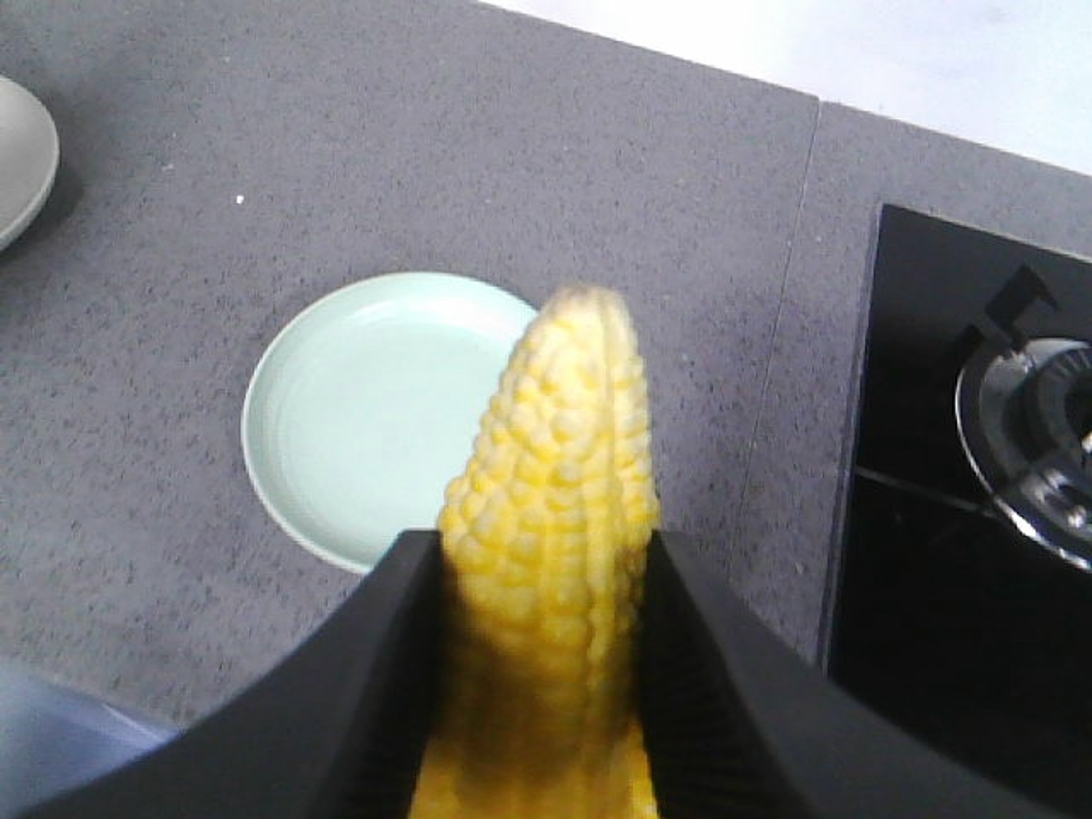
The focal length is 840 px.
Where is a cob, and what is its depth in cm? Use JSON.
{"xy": [551, 511], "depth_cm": 10.4}
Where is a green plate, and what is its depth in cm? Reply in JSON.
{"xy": [369, 391], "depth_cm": 49.1}
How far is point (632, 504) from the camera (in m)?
0.112
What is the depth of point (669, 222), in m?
0.601
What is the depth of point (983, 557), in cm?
47.7
